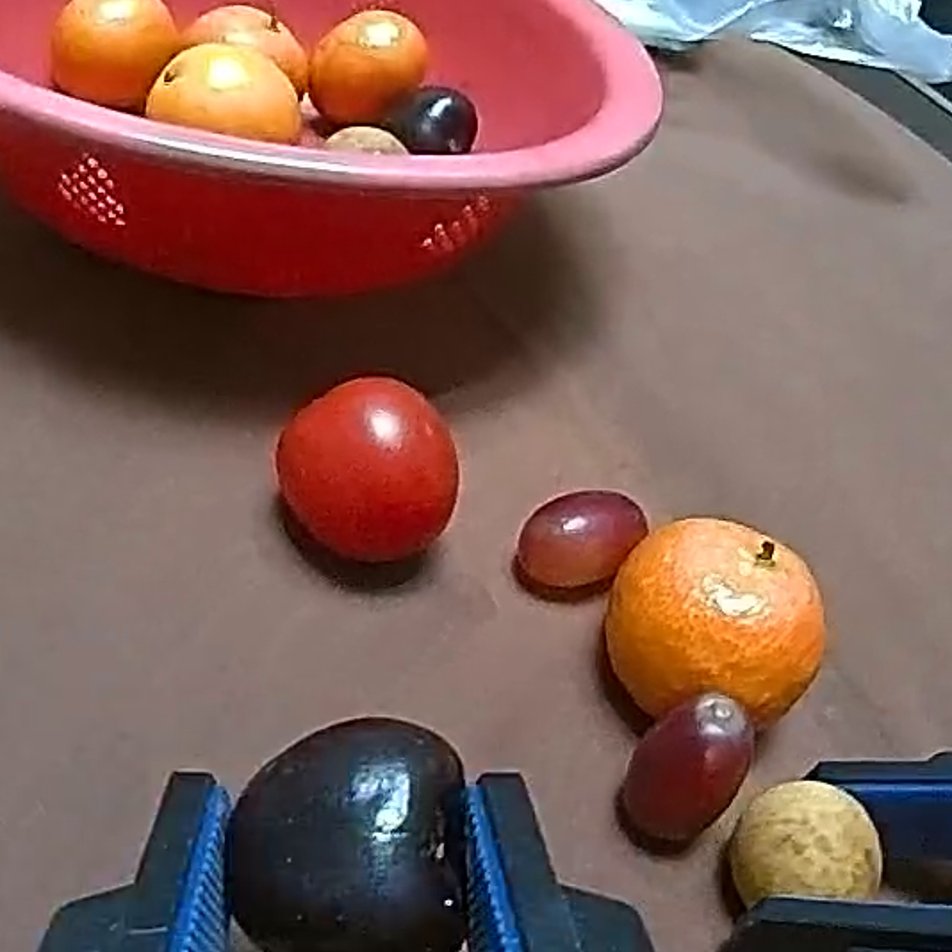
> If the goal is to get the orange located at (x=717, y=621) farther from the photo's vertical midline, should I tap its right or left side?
left
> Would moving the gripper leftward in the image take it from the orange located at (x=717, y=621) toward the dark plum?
yes
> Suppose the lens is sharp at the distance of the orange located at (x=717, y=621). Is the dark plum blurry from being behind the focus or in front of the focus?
in front of the focus
